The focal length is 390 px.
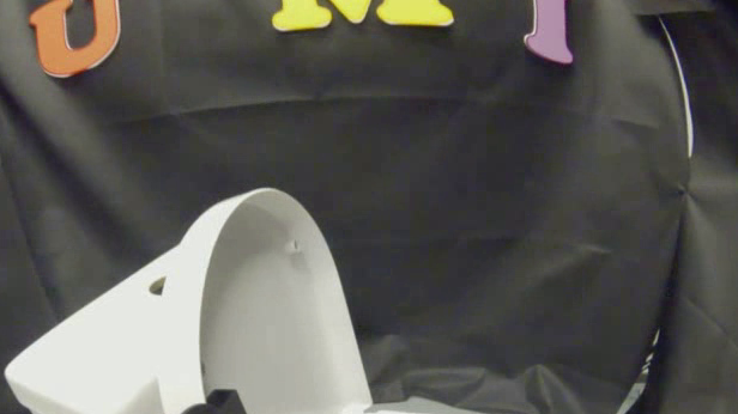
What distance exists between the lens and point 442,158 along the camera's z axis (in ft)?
3.077

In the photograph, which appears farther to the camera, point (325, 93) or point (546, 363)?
point (546, 363)

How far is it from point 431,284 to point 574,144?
2.024 feet

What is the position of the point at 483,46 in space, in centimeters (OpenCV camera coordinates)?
(29.9, -45.1, 81.9)

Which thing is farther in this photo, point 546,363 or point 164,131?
point 546,363

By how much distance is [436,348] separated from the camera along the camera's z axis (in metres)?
1.143

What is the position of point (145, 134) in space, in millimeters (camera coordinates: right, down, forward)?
(-536, -236, 841)

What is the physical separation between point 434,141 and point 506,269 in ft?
1.512

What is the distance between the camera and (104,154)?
32.95 inches

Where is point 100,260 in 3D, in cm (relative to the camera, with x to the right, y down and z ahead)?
(-78.2, 15.1, 92.6)

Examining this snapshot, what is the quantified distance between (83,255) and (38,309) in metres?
0.298

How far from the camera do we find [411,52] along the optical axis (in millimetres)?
830

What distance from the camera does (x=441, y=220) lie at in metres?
0.997

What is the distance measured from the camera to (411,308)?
1.083m

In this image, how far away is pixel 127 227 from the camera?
2.959ft

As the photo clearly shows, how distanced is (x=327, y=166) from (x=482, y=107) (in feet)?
1.386

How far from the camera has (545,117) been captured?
35.48 inches

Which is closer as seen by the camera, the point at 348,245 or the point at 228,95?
the point at 228,95

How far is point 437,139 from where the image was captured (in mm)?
920

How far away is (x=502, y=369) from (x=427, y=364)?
0.871 feet

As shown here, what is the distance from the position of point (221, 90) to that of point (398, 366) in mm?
1075
